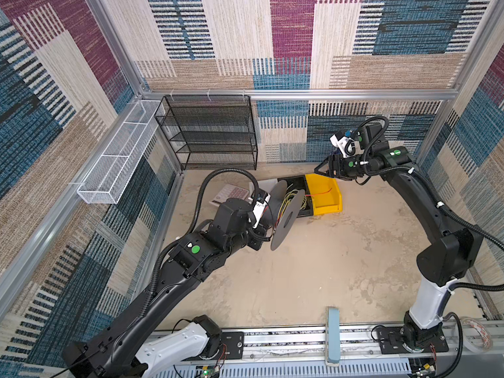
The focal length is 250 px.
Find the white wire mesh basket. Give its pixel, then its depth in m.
(106, 181), 0.715 m
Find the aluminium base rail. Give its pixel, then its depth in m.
(276, 346), 0.756 m
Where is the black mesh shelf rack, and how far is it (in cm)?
(208, 129), 112.2 cm
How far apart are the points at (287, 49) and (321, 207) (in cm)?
60.1
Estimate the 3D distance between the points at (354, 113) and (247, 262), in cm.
76.4
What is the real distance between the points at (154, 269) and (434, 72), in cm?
109.6
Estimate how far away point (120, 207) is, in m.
0.834
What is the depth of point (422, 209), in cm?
53.2
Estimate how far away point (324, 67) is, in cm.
92.2
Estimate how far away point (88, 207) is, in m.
0.705
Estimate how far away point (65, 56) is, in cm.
64.2
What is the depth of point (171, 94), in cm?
93.6
